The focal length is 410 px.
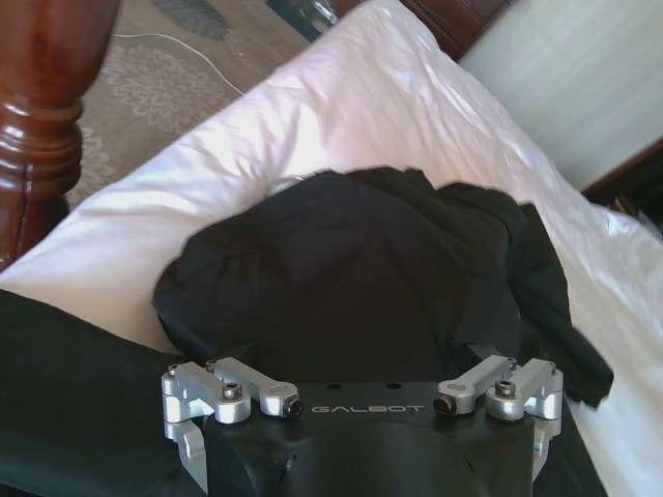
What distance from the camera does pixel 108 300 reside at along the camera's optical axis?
0.757 feet

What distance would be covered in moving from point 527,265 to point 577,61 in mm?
3103

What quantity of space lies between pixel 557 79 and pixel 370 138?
308.3 cm

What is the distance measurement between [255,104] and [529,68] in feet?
10.316

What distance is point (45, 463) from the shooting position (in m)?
0.166

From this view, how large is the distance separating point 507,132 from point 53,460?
128.7 cm

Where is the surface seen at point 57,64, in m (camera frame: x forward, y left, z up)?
(0.349, 0.238, 0.164)

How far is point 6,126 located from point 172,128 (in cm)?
94.0

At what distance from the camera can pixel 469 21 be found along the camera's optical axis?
2445mm

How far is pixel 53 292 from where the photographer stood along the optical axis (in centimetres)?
22.3

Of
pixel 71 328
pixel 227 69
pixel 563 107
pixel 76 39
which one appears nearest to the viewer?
pixel 71 328

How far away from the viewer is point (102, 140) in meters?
1.087

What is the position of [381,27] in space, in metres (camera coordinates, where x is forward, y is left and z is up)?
(0.972, -0.116, 0.543)

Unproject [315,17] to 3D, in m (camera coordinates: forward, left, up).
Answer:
(2.456, 0.109, 1.436)

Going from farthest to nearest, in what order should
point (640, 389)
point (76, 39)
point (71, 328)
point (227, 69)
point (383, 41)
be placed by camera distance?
1. point (227, 69)
2. point (383, 41)
3. point (640, 389)
4. point (76, 39)
5. point (71, 328)

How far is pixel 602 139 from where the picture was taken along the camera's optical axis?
3125mm

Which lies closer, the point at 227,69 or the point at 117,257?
the point at 117,257

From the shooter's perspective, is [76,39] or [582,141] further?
[582,141]

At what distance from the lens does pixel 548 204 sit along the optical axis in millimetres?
977

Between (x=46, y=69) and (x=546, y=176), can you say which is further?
(x=546, y=176)

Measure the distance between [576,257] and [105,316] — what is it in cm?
95.8

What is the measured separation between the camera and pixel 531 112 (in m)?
3.131

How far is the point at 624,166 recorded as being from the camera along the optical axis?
3146mm
